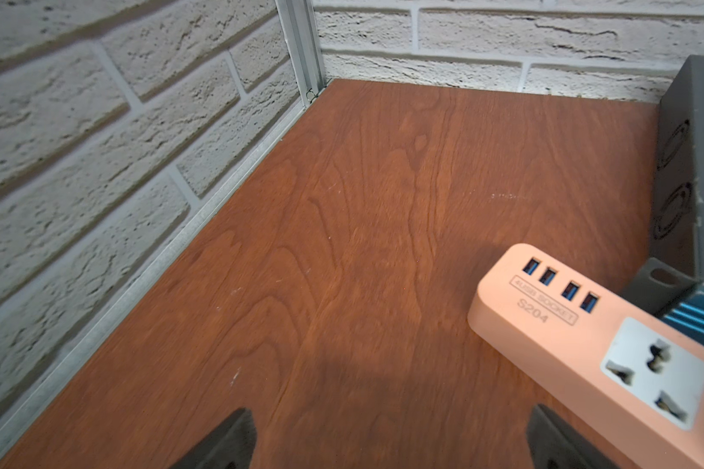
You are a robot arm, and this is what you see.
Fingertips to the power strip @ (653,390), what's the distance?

Roughly 10.9 centimeters

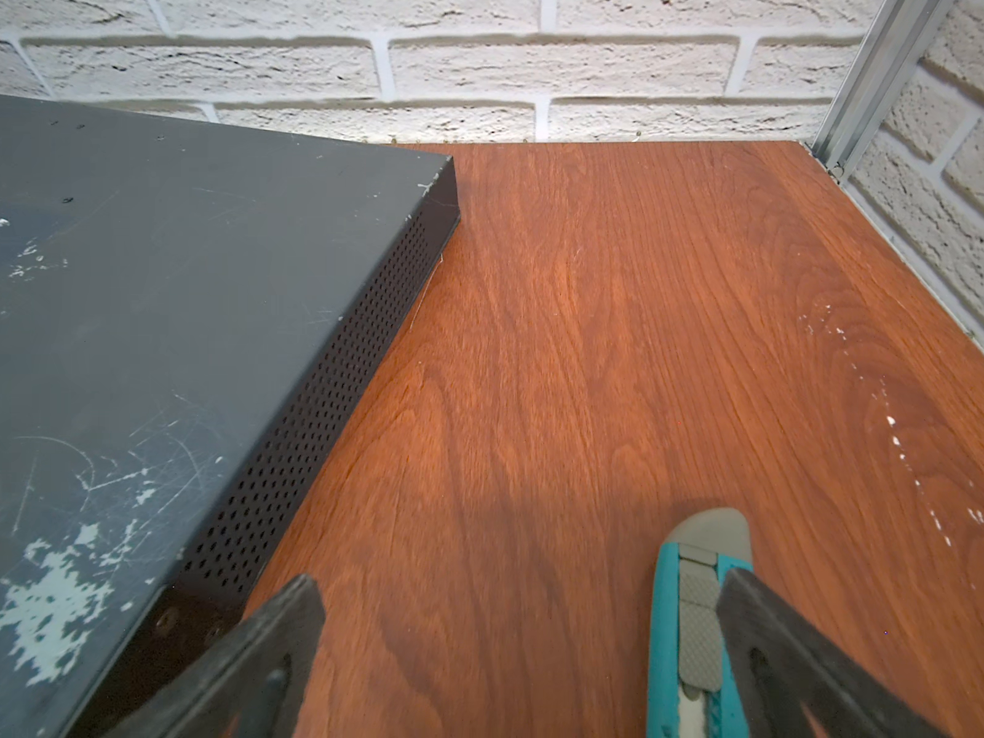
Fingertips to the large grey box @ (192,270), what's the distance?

Roughly 21.5 centimeters

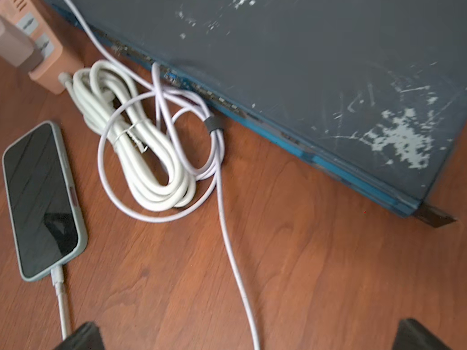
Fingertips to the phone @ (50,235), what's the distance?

Roughly 28.7 centimeters

